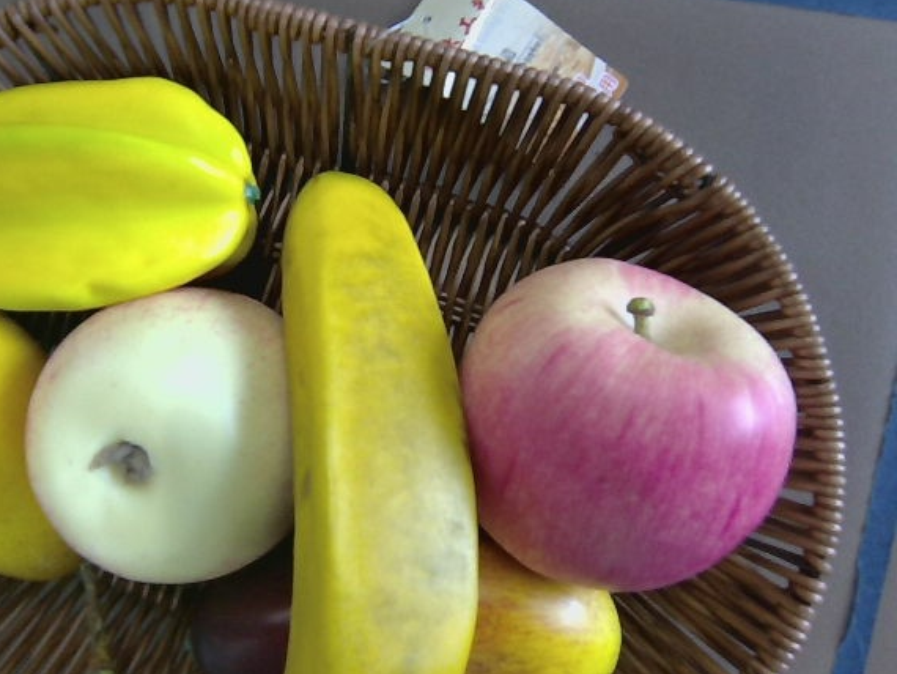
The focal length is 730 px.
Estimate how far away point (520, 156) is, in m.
0.216
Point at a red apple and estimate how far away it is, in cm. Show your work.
Position in the image: (633, 448)
Edges: (468, 424), (795, 424)
Apparent size = 795 - 468 = 327 px
True size: about 7.2 cm
Distance from the camera = focal length * true size / apparent size = 730 * 7.2 / 327 = 16.1 cm
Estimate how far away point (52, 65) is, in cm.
22.2
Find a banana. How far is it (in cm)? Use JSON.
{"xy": [384, 589], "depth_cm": 14.7}
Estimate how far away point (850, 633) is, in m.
0.235
